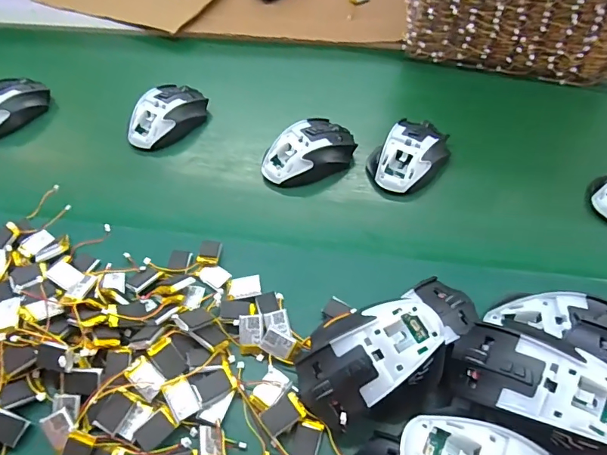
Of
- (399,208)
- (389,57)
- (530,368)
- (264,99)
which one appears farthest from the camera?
(389,57)

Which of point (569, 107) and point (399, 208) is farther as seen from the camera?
point (569, 107)

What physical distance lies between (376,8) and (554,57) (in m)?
0.283

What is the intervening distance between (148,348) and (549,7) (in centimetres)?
61.9

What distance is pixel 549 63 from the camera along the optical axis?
24.74 inches

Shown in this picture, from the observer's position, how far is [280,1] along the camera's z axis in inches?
30.71

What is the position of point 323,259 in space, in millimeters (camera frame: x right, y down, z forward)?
(20, 34, 468)

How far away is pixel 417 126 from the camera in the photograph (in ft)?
1.745

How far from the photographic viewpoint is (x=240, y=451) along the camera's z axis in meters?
0.332

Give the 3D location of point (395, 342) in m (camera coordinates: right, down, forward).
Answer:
(0.066, 0.083, 0.325)

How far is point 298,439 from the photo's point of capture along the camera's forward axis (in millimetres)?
332

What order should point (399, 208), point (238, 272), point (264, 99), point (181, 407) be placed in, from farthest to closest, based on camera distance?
point (264, 99) > point (399, 208) > point (238, 272) > point (181, 407)

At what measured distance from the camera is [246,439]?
341mm

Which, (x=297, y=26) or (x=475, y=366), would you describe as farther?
(x=297, y=26)

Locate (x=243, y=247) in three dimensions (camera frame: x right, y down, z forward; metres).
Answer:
(-0.062, 0.021, 0.459)

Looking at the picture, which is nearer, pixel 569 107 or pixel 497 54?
pixel 497 54

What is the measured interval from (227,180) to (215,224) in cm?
7.6

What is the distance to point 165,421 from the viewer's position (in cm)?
33.6

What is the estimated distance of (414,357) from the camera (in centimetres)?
31.9

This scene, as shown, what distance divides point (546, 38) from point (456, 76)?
0.140m

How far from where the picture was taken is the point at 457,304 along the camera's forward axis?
0.376 m

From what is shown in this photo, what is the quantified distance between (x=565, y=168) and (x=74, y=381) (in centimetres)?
77.5

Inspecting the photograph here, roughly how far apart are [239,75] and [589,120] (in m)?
0.568
